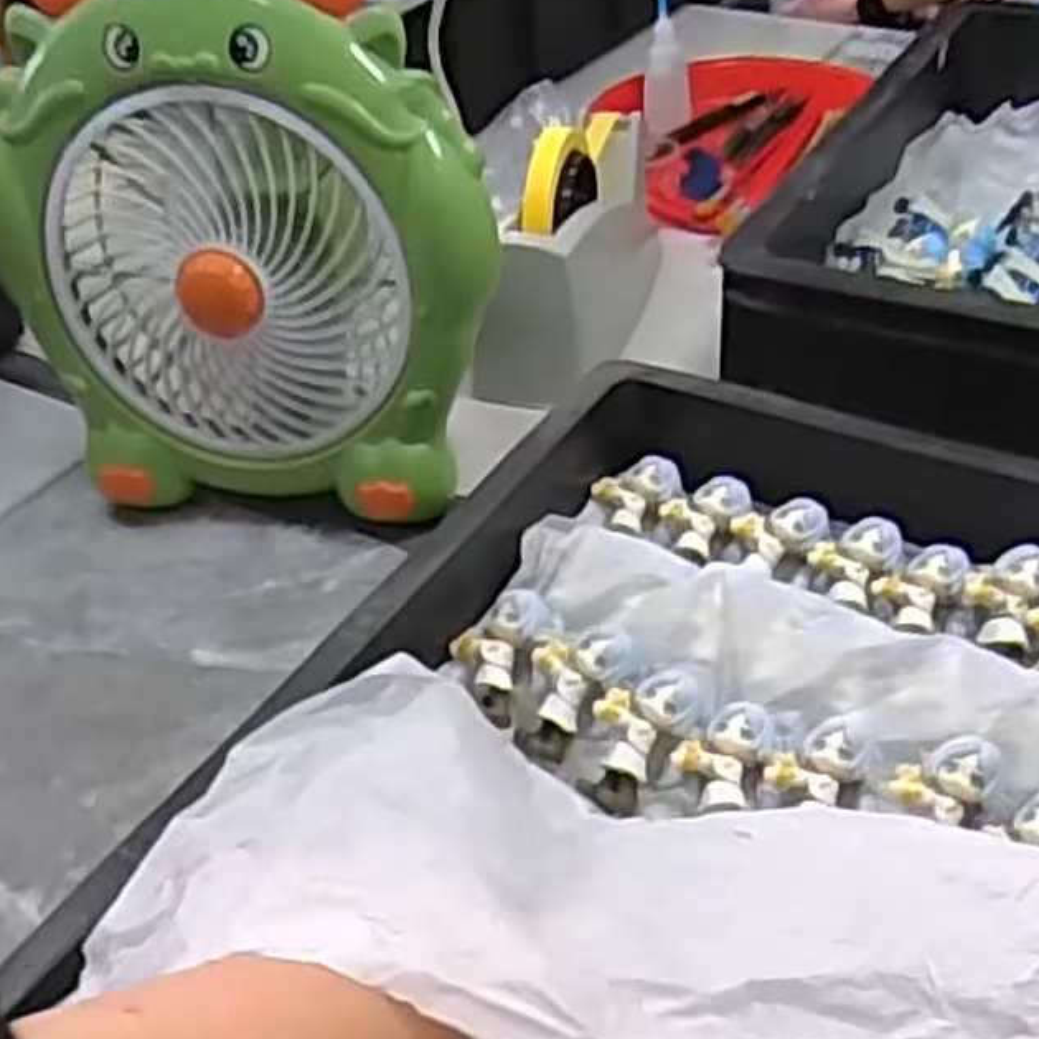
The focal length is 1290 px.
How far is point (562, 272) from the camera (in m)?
0.759
